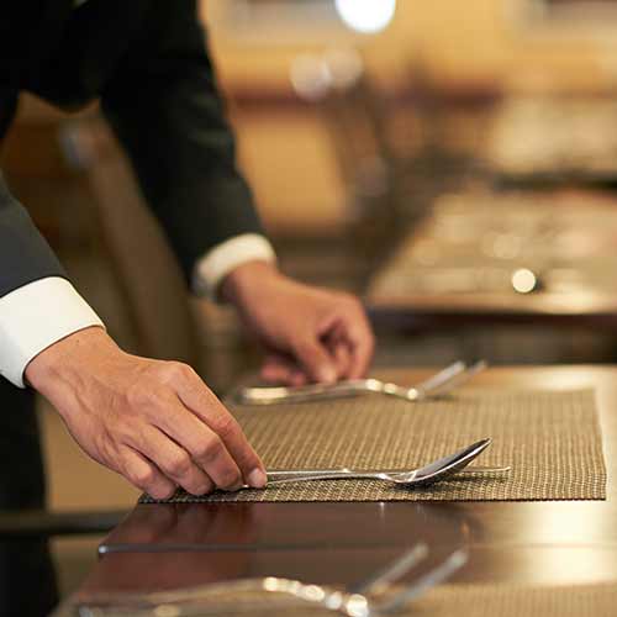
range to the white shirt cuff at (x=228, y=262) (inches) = 71.5
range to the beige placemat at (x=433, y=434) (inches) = 59.3
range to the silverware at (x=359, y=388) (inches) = 65.5
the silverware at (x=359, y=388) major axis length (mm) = 201
